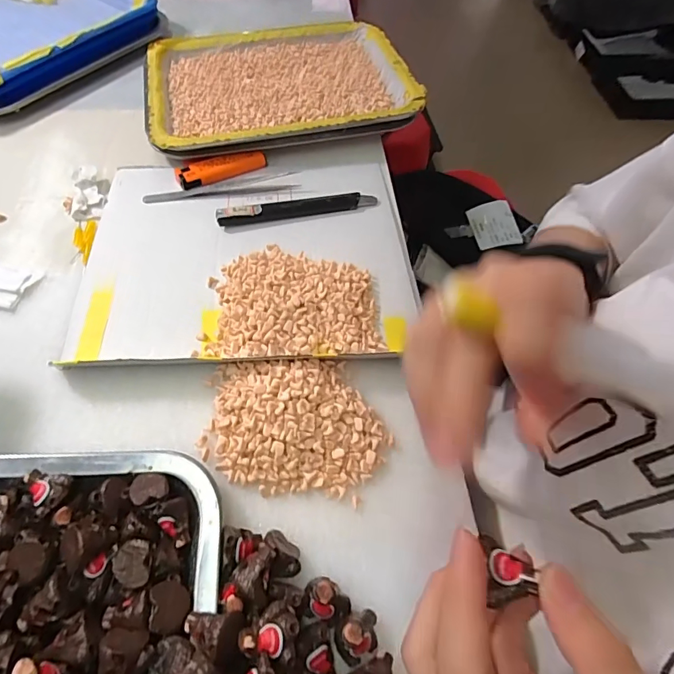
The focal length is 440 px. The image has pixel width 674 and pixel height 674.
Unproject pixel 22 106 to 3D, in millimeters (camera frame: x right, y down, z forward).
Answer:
(-319, -232, 380)

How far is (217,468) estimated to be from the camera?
257mm

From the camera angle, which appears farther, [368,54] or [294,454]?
[368,54]

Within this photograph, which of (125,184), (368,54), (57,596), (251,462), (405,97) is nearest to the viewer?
(57,596)

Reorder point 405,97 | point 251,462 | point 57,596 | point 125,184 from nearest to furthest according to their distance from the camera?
point 57,596 < point 251,462 < point 125,184 < point 405,97

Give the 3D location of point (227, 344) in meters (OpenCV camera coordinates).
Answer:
(-0.076, 0.004, 0.287)

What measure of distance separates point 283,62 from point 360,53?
0.285ft

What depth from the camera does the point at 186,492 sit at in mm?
239

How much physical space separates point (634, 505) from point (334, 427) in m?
0.135

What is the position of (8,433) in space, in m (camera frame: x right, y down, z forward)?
(-0.201, 0.058, 0.252)

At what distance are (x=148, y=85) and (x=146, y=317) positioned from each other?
0.251 meters

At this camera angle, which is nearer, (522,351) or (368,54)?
(522,351)

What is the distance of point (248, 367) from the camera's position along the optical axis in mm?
280

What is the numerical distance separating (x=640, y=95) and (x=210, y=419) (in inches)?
90.94

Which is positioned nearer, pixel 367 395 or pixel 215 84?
pixel 367 395

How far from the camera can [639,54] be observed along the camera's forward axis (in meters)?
1.927

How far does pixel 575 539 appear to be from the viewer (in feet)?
0.790

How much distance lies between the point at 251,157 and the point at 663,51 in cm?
240.9

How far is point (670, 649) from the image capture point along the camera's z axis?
201 millimetres

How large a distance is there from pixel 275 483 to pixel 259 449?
20 millimetres

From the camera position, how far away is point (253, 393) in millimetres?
262

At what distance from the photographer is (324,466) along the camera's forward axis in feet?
0.858

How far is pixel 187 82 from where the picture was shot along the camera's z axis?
15.96 inches
